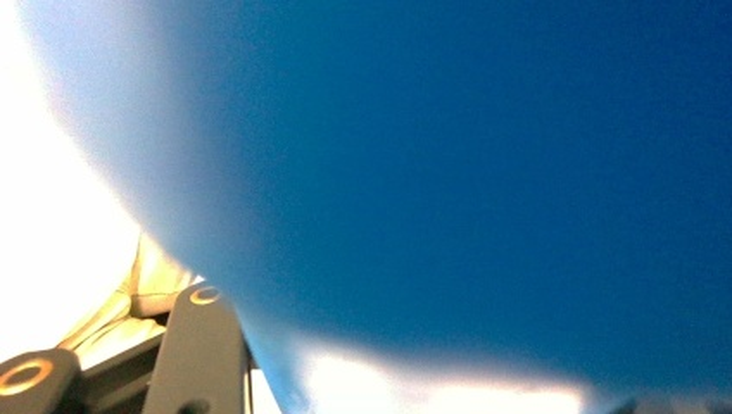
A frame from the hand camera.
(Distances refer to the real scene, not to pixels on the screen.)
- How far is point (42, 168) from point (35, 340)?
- Looks like 4.7 in.
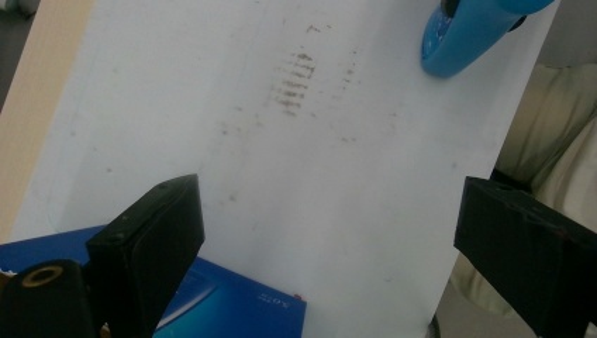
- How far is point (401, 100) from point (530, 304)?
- Looks like 11.7 in.
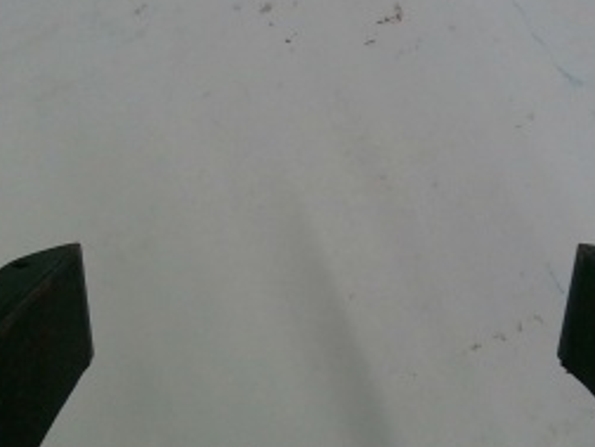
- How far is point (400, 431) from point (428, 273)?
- Looks like 2.7 in.
